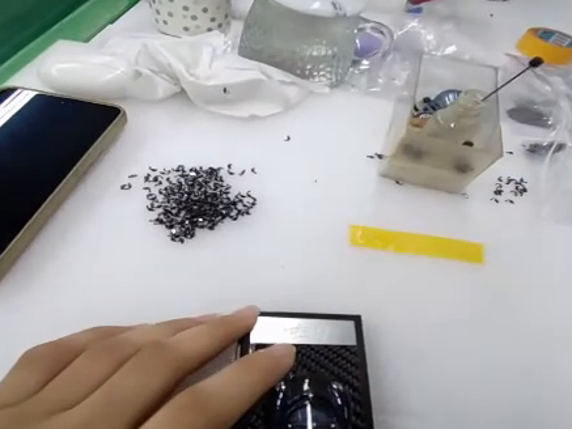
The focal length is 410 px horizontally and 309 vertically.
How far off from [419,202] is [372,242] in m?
0.058

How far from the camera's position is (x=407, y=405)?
17.5cm

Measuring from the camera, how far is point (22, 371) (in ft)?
0.454

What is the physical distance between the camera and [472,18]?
495 mm

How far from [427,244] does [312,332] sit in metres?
0.102

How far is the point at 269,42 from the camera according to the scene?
1.093 ft

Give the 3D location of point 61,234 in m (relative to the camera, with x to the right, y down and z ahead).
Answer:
(-0.114, 0.015, 0.208)

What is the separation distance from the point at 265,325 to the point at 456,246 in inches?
5.16

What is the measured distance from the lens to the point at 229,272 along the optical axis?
0.666 ft

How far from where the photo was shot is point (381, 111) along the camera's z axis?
32.7cm

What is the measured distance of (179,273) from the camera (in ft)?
0.651

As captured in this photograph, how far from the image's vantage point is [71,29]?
1.276 ft

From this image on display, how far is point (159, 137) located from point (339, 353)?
0.202m

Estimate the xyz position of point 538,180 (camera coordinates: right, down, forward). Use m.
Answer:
(0.182, -0.031, 0.294)

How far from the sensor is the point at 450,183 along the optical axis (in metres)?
0.267

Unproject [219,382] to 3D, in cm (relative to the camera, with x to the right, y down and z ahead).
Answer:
(-2.1, 7.3, 12.8)
